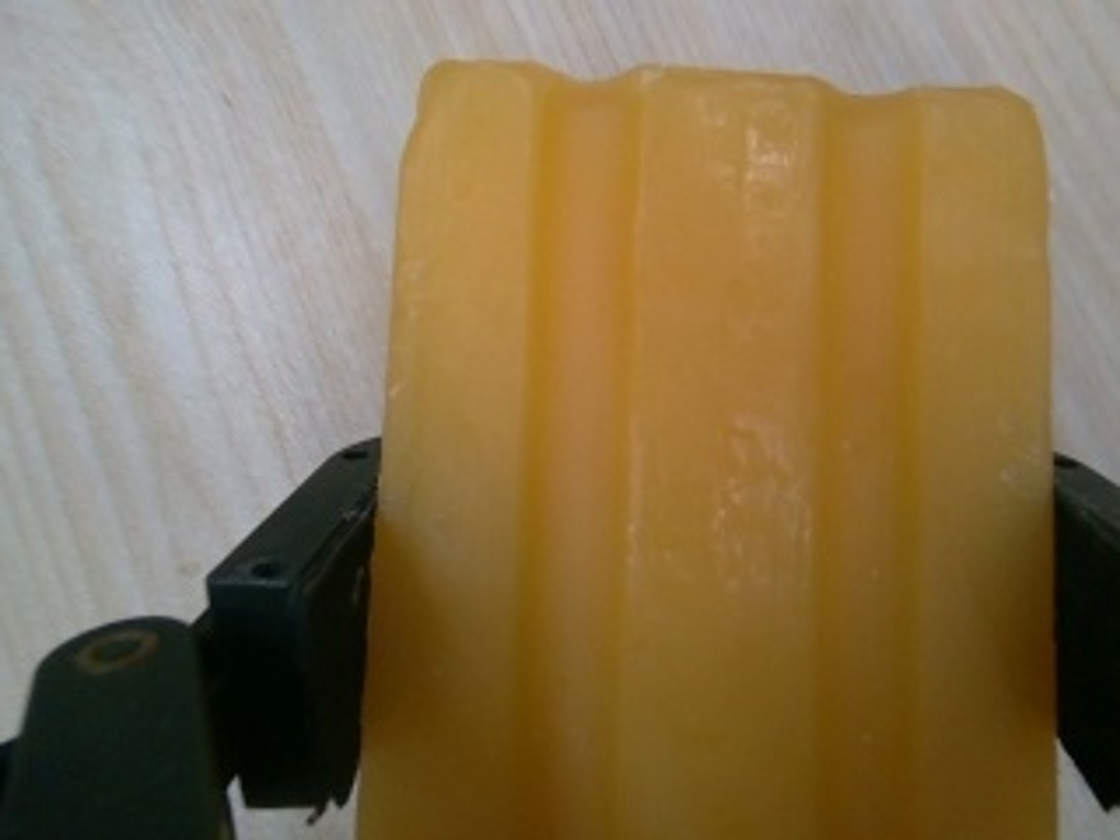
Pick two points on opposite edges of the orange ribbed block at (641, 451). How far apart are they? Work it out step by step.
Physical size: about 6.8 cm
Edge pixels: (386, 451), (1048, 451)
Apparent size = 1048 - 386 = 662 px
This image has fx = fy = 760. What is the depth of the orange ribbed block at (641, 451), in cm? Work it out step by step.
Depth = focal length * physical size / apparent size = 760 * 6.8 / 662 = 7.8 cm
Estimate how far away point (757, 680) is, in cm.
7.5
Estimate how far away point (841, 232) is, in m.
0.081
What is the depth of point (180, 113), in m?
0.112
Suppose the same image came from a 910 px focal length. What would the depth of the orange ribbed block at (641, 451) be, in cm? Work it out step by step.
Depth = focal length * physical size / apparent size = 910 * 6.8 / 662 = 9.3 cm
